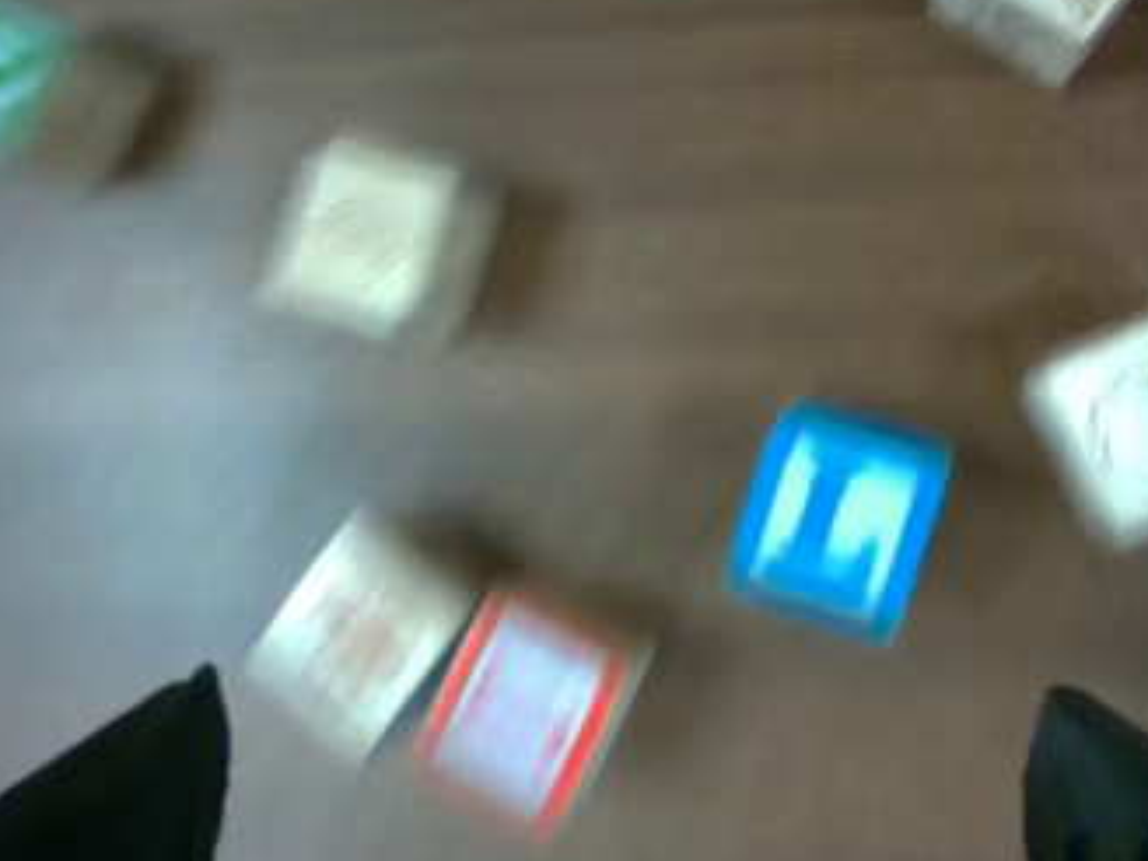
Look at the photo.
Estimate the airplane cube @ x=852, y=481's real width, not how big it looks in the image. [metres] About 0.030 metres across.
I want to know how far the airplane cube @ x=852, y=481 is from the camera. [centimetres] The airplane cube @ x=852, y=481 sits about 19.3 centimetres away.
